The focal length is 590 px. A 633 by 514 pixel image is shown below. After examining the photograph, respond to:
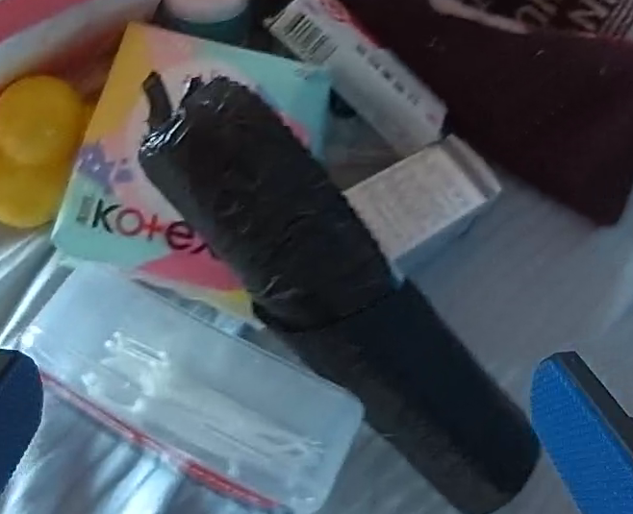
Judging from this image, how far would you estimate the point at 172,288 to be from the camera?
0.193m

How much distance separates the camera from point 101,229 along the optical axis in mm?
176

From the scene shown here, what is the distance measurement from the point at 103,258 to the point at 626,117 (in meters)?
0.206

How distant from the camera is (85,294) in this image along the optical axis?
179 millimetres

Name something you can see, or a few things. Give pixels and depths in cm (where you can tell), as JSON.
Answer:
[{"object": "black roll", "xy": [319, 277], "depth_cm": 13.8}, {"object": "dark maroon cloth", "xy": [550, 46], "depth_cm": 21.5}, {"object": "clear plastic case", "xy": [194, 411]}, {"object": "Kotex packet", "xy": [146, 200]}]

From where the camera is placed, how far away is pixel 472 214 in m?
0.219

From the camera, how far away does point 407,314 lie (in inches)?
5.86

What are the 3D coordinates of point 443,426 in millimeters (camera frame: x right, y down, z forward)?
(35, 47, 155)

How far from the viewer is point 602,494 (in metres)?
0.083

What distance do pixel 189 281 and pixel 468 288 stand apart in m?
0.111

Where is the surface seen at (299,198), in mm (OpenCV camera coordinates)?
(-4, -13, 135)

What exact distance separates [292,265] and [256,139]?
0.098ft

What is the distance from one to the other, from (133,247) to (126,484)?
0.078 meters

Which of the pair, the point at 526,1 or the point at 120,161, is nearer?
the point at 120,161

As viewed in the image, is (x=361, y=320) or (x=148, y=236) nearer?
(x=361, y=320)

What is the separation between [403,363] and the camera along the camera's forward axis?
5.83 inches

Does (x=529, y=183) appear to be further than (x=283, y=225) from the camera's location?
Yes

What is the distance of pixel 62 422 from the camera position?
18.2 centimetres
